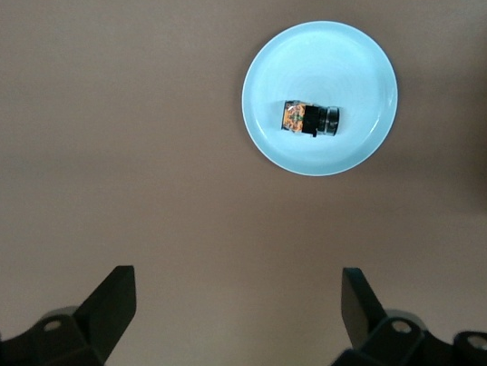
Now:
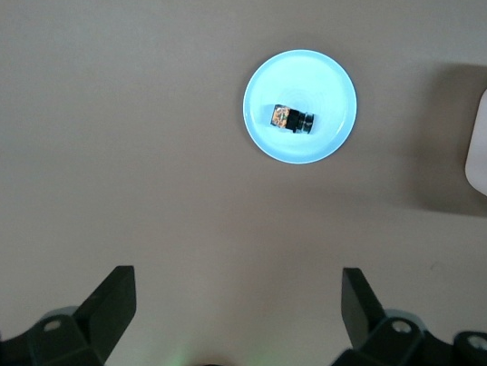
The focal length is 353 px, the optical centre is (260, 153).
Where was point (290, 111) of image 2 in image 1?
[306, 108]
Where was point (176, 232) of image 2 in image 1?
[182, 269]
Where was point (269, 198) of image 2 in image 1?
[292, 219]
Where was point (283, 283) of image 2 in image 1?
[320, 317]
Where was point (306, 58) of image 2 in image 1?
[320, 33]
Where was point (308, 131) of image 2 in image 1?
[334, 132]
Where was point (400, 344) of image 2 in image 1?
on the gripper
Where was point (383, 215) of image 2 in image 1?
[442, 226]
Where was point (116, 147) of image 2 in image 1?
[92, 177]
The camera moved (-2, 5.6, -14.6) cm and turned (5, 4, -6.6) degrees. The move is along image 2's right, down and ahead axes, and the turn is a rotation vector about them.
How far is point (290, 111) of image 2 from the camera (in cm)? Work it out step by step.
Match in image 1: (306, 108)
Lens distortion: small
Without the rotation = (306, 108) rotated by (-5, -4, 6.6) degrees = (284, 143)
Disparity in y = 143 - 111 = 32 px
Pixels from centre = 143 - 153 = -10 px
Depth = (focal length · move down - pixels from centre · move ahead) / disparity = (353 · 5.6 - (-10) · (-14.6)) / 32 = (1976.8 - 146) / 32 = 1830.8 / 32 = 57.2 cm
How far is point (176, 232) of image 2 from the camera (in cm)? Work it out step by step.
Match in image 1: (182, 269)
Lens distortion: small
Without the rotation = (182, 269) rotated by (-5, -4, 6.6) degrees = (137, 295)
Disparity in y = 295 - 232 = 63 px
Pixels from centre = 295 - 153 = 142 px
Depth = (focal length · move down - pixels from centre · move ahead) / disparity = (353 · 5.6 - 142 · (-14.6)) / 63 = (1976.8 - (-2073.2)) / 63 = 4050 / 63 = 64.3 cm
